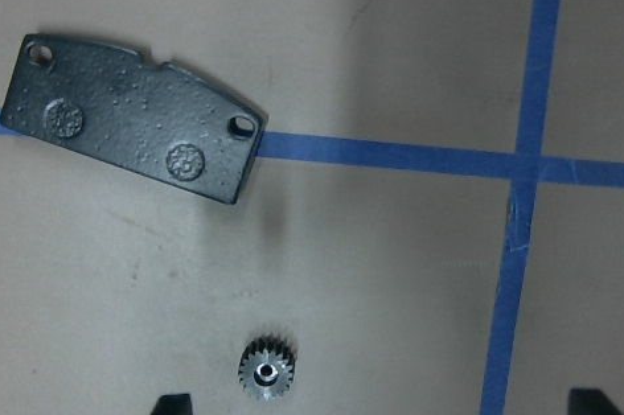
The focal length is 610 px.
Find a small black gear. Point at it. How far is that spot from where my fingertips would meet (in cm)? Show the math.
Where the fingertips would meet: pixel (376, 404), depth ≈ 16.0 cm
Small black gear: pixel (267, 361), depth ≈ 24.1 cm
Forward = object depth - fingertip depth = 24.1 - 16.0 = 8.1 cm
Right of the fingertips ≈ -3.6 cm
Down from the fingertips ≈ 1.2 cm
Straight-line distance = √(forward² + right² + down²) = √(8.1² + (-3.6)² + 1.2²) = 8.9 cm
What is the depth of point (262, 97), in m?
0.230
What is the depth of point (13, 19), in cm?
22.2
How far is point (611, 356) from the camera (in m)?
0.251
